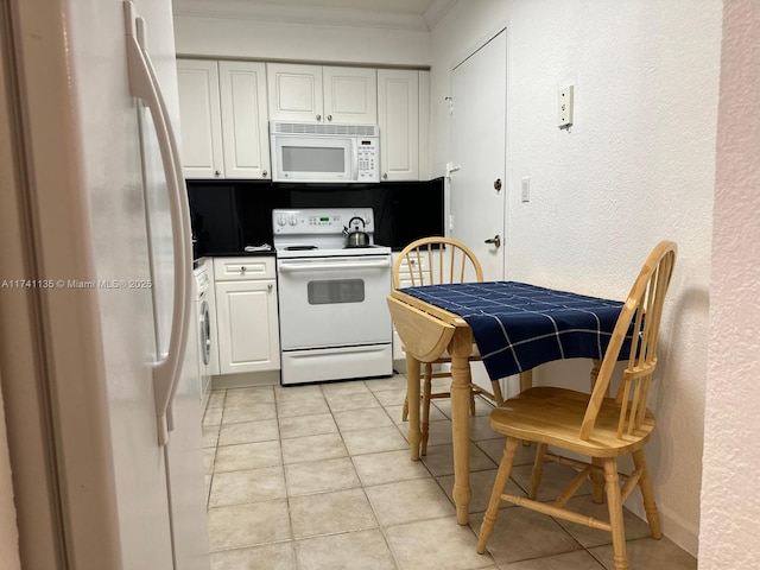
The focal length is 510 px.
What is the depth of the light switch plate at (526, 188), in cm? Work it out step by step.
Opposite edges: (525, 176), (525, 202)
Physical size ≈ 13.4 cm
Size in pixels = 202 − 176 = 26 px
Depth = focal length × physical size ÷ size in pixels = 510 × 13.4 ÷ 26 = 262.8 cm
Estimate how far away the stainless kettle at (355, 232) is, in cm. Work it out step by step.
Opposite edges: (356, 216), (356, 248)
Physical size ≈ 25.4 cm
Size in pixels = 248 − 216 = 32 px
Depth = focal length × physical size ÷ size in pixels = 510 × 25.4 ÷ 32 = 404.8 cm
